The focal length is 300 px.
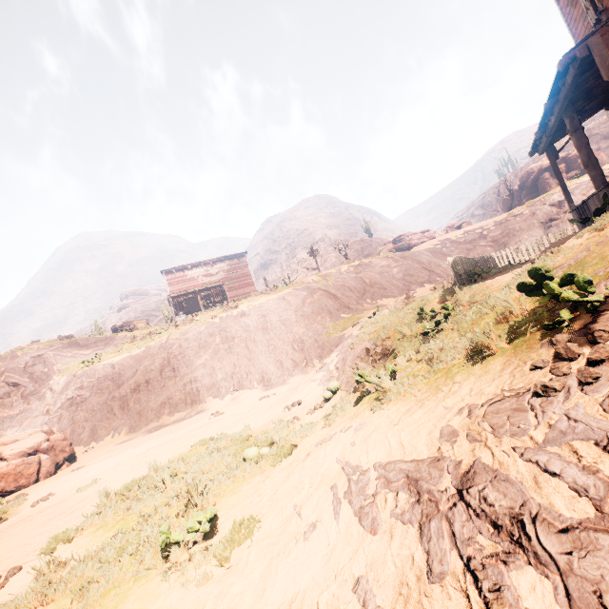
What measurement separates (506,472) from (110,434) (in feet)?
62.9

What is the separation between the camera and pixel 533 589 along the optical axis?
1654mm

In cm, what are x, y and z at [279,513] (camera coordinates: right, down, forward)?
(-31, 258, 376)

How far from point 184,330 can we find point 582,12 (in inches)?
928

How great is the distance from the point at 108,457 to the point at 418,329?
12650 mm

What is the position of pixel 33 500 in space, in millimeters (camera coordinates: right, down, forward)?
(-8057, 5820, 9062)

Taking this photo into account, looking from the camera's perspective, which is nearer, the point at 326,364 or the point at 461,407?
the point at 461,407

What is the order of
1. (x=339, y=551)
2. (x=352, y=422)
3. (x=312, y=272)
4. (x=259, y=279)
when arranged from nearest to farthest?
(x=339, y=551) < (x=352, y=422) < (x=312, y=272) < (x=259, y=279)

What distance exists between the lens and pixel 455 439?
8.95 ft

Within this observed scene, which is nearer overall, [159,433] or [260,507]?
[260,507]

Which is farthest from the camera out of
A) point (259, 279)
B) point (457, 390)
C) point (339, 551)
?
point (259, 279)

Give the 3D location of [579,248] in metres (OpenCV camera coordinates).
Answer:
(4.32, -0.88, 4.80)

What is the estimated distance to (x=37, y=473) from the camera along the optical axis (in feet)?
38.4

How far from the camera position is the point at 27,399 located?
19.3 m

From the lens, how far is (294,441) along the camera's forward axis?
20.0ft

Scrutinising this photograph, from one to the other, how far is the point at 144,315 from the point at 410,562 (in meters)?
71.1

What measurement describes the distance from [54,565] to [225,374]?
13.7 meters

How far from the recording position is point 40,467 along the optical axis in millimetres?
11883

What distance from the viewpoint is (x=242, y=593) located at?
2.93m

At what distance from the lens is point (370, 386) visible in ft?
20.1

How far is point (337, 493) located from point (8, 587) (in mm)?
5257

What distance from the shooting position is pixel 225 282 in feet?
124

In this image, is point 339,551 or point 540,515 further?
point 339,551
